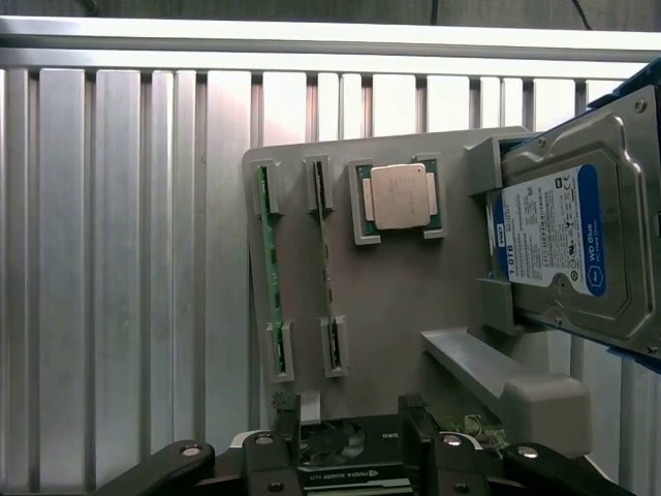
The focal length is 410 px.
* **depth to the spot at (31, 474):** 11.2 inches
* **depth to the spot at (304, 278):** 11.3 inches
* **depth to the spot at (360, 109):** 11.6 inches
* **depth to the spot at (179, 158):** 11.3 inches
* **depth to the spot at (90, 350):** 11.2 inches
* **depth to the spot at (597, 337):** 7.2 inches
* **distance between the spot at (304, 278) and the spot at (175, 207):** 4.1 inches
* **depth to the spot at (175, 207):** 11.3 inches
